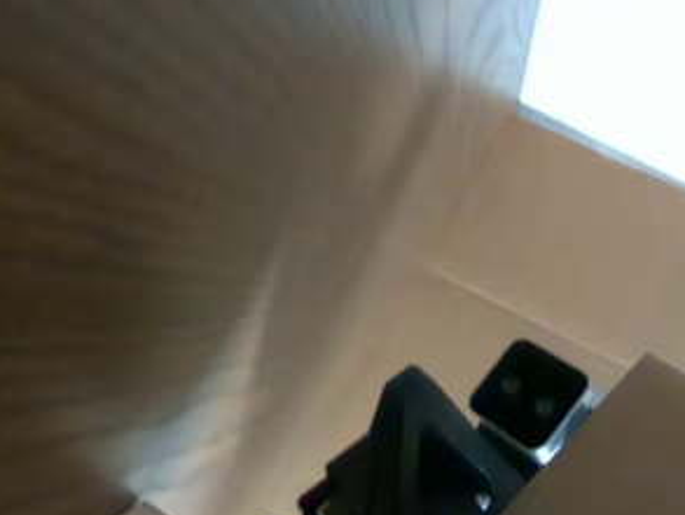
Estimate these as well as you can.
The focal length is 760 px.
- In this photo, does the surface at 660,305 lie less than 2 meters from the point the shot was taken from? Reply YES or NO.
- YES
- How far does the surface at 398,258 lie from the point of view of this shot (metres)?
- approx. 0.612 meters
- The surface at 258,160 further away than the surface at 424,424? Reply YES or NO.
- NO
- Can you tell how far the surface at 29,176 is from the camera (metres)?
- approx. 0.116 meters
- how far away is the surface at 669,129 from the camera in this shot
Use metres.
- approx. 0.773 meters
